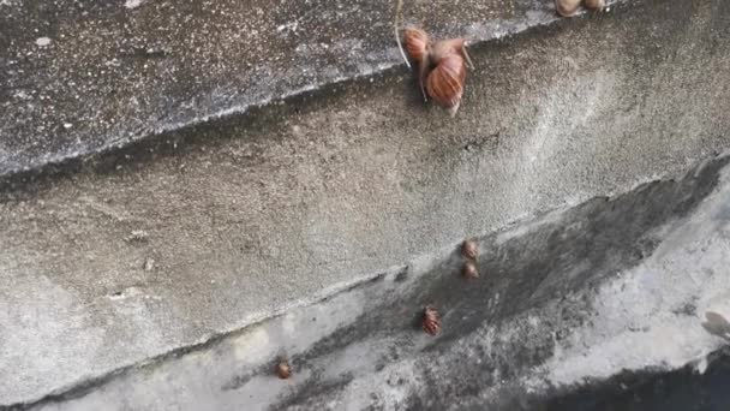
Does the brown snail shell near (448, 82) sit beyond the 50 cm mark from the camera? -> yes
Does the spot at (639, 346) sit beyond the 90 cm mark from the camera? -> yes
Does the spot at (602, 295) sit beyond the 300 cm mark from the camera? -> no
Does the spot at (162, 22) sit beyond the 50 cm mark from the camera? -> yes
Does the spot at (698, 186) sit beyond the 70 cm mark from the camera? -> yes
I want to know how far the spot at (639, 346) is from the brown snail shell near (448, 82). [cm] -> ~71 cm
